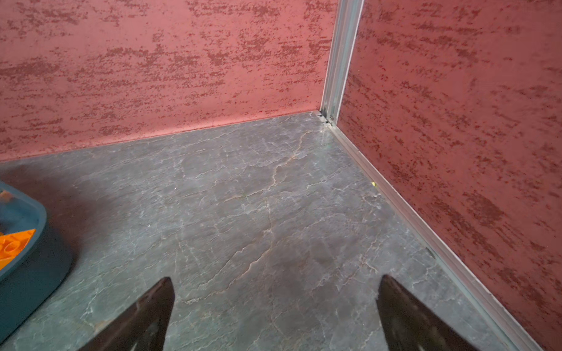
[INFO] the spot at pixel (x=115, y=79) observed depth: 0.34 meters
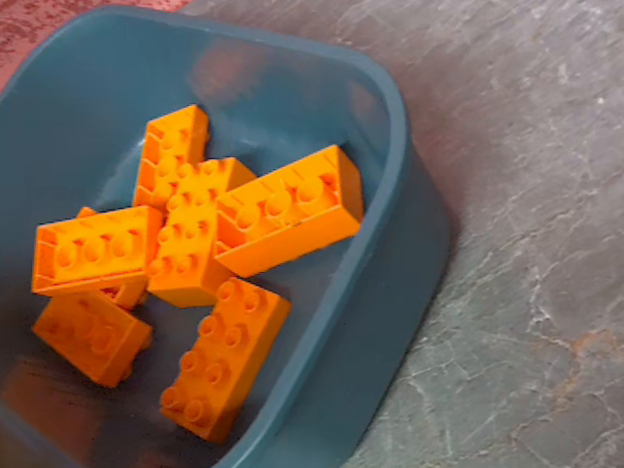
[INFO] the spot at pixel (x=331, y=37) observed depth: 0.37 meters
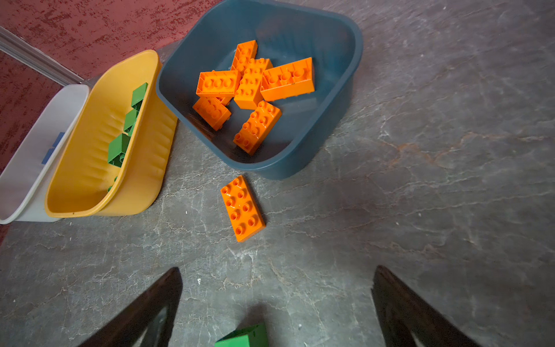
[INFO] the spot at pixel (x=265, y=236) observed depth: 0.20 meters
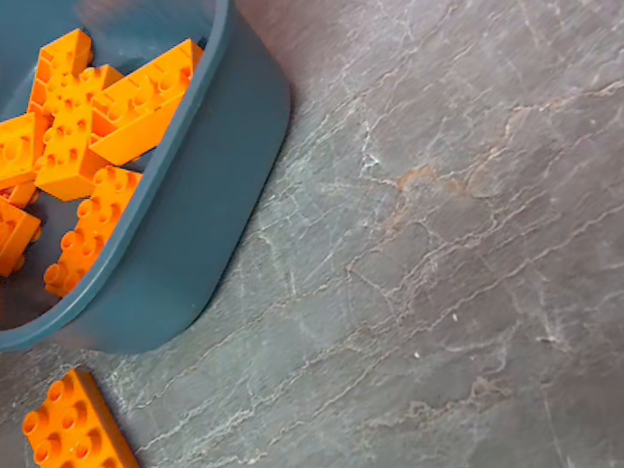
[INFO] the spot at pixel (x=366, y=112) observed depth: 0.27 meters
